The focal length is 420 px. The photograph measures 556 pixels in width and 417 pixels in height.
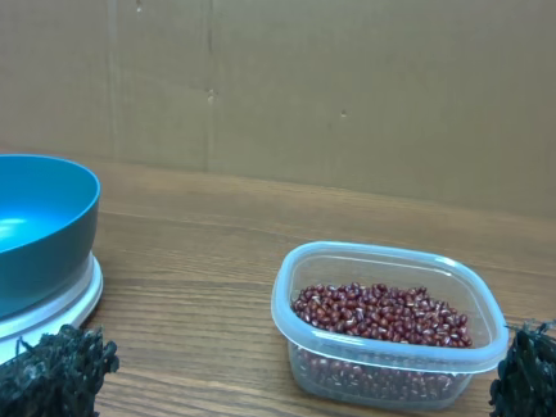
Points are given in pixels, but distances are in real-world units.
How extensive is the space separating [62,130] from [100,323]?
41.8 centimetres

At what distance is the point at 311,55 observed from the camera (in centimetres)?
55.1

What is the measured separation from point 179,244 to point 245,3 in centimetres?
32.1

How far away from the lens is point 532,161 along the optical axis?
564 millimetres

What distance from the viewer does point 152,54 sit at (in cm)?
58.4

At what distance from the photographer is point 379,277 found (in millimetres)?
345

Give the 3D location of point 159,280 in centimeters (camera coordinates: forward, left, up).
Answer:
(40.5, 11.1, -6.8)

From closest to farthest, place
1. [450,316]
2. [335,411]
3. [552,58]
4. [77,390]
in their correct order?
[77,390]
[335,411]
[450,316]
[552,58]

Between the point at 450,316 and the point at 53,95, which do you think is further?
the point at 53,95

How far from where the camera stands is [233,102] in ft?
1.953

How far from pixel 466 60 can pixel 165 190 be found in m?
0.437

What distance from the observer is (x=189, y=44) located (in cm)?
57.0

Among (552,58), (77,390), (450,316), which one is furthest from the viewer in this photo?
(552,58)

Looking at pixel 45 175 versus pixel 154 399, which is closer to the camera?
pixel 154 399

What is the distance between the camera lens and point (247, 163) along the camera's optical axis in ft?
2.077

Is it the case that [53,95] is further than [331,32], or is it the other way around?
[53,95]

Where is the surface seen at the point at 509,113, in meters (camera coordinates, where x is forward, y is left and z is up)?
(0.541, -0.315, 0.129)

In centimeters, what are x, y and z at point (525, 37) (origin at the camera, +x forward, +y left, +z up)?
(49.8, -31.4, 21.6)

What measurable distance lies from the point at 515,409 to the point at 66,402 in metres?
0.094

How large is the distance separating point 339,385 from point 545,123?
1.564 ft

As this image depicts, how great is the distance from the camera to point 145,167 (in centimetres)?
64.4

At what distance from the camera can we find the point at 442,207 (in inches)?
23.45

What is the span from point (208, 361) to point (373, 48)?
42.8 cm
